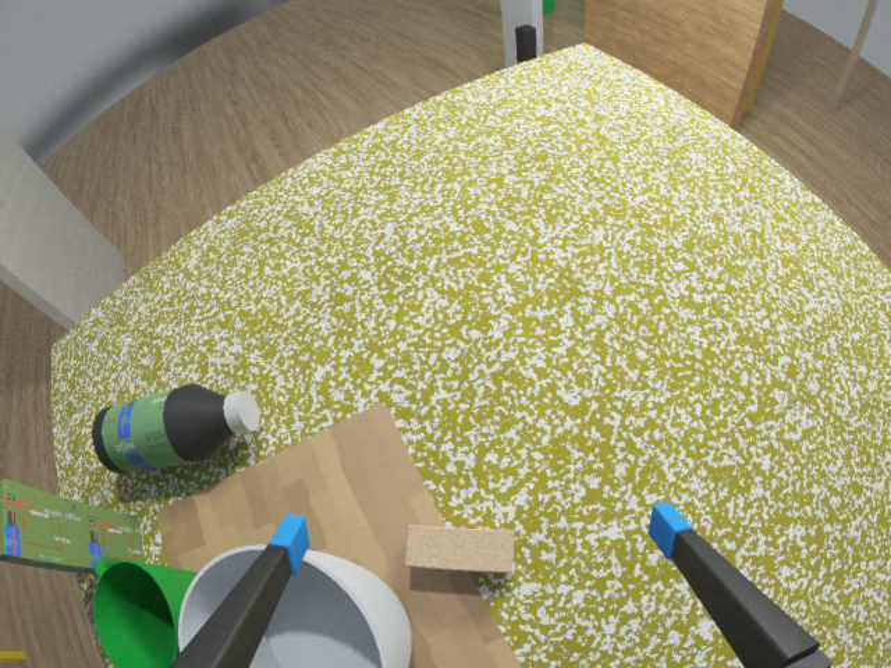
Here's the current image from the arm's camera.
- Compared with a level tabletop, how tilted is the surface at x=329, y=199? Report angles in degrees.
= 0
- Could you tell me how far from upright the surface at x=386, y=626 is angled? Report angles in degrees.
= 1
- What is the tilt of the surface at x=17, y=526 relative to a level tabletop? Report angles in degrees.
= 90
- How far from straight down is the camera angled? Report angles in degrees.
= 29
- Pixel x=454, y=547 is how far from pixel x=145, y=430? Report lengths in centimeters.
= 23.7
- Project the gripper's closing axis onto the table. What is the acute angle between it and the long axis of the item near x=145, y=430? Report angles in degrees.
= 11
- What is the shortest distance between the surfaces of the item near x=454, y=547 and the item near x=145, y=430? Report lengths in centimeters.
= 13.3
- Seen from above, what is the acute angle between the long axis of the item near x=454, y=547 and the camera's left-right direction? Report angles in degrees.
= 4
